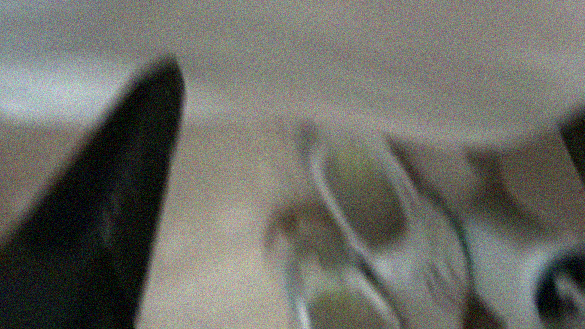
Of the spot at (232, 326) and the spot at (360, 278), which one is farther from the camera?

Checking the spot at (360, 278) against the spot at (232, 326), the farther from the camera turns out to be the spot at (232, 326).

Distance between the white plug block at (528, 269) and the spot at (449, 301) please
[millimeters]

The segment joining the white plug block at (528, 269) and the spot at (449, 301) has a length of 107 millimetres.

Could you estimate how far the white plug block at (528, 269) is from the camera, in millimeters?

The white plug block at (528, 269) is at a depth of 534 millimetres.

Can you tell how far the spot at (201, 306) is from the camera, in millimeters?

The spot at (201, 306) appears at a camera distance of 654 millimetres.

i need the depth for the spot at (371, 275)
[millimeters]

From the viewpoint of this photo, the spot at (371, 275) is 569 millimetres away.

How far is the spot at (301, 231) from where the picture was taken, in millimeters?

In camera coordinates, the spot at (301, 231) has a depth of 591 millimetres.

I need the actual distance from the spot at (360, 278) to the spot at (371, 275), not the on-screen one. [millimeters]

Between the spot at (360, 278) and the spot at (371, 275), the distance is 24 millimetres.

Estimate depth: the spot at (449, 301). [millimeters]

Looking through the camera, the spot at (449, 301) is about 610 millimetres away.

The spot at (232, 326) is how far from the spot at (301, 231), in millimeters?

The actual distance between the spot at (301, 231) and the spot at (232, 326) is close to 160 millimetres.

